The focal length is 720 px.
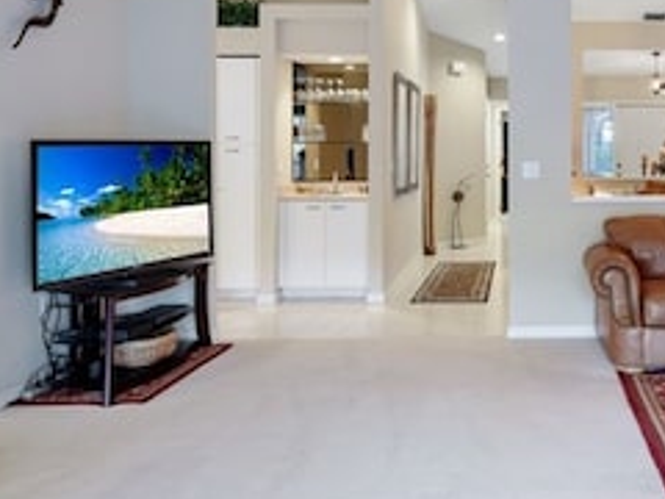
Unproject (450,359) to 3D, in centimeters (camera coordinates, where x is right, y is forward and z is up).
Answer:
(73, 438, -64)

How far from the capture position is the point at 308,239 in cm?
653

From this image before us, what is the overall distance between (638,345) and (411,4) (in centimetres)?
493

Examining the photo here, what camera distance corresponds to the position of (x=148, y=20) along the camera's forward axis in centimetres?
503

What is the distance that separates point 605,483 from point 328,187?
14.5 feet

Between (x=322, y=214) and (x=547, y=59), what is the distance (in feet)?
8.75

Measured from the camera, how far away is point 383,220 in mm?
6228

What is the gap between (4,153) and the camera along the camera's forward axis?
400cm

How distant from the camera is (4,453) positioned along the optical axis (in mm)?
3599

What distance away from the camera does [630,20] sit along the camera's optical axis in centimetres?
902

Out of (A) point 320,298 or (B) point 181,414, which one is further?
(A) point 320,298

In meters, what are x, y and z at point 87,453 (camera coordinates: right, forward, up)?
(-0.91, 3.50, -0.79)

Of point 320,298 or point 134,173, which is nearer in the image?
point 134,173

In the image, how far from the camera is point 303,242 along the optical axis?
21.5ft

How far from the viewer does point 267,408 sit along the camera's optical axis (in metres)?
3.83

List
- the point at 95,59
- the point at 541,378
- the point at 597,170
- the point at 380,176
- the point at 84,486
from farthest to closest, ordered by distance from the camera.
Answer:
the point at 597,170 > the point at 380,176 > the point at 95,59 > the point at 541,378 > the point at 84,486

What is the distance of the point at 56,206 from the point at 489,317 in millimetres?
2987

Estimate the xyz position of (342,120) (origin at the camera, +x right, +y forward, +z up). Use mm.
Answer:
(136, 7113, 1253)

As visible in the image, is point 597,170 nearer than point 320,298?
No

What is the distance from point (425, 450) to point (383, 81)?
12.0 feet

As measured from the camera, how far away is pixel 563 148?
4.44 metres

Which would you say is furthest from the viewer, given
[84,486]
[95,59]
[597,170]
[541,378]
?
[597,170]

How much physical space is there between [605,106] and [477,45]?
3.29m
